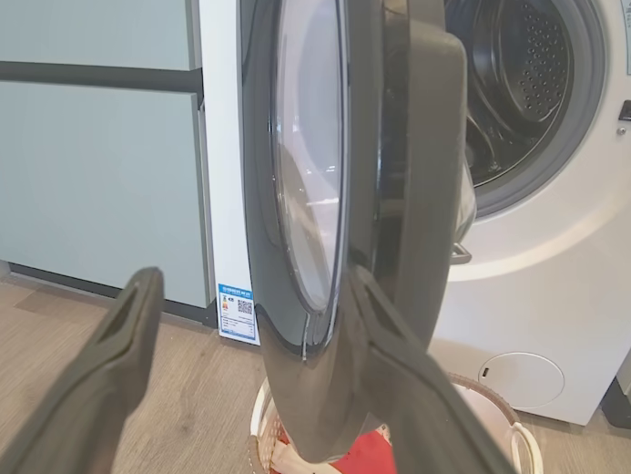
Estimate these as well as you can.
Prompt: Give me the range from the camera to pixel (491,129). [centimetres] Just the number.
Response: 54.9

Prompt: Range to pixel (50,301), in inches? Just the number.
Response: 37.5

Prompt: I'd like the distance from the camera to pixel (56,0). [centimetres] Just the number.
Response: 57.9

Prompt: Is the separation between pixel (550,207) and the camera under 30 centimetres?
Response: no

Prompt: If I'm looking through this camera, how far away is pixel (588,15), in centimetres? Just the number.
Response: 47.0

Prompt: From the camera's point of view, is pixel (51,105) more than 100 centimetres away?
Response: no

